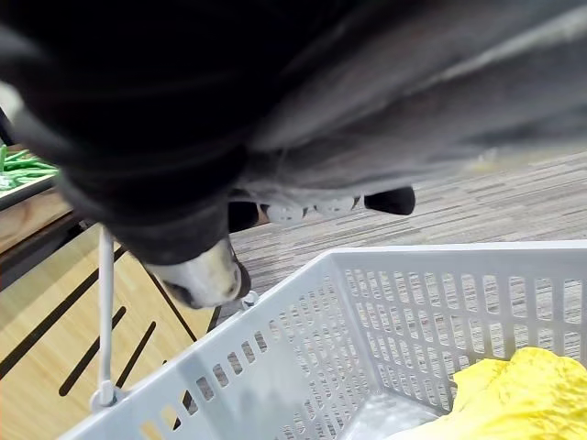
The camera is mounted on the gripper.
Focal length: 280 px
Find any basket wall and give the pixel.
x=349, y=330
Is the spot at x=53, y=418 more than 100 cm from where the picture was taken? Return a boolean.
false
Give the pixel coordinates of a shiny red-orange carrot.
not in frame
